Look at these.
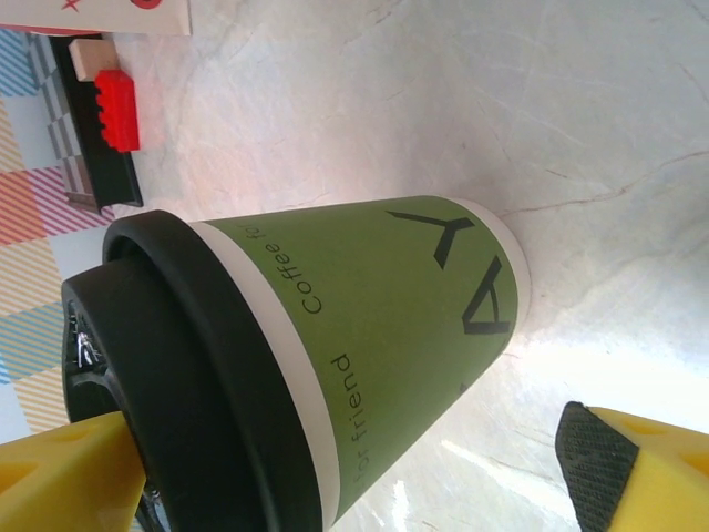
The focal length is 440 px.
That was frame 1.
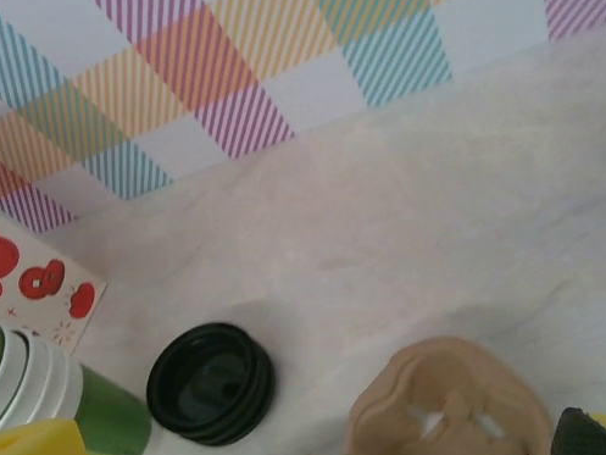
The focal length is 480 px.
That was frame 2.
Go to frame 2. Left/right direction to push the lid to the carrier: right.
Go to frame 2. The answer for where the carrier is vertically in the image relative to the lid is down.
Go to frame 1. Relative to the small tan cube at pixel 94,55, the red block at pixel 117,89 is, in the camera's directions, 2.2 cm right, 3.1 cm down and 0.4 cm back.
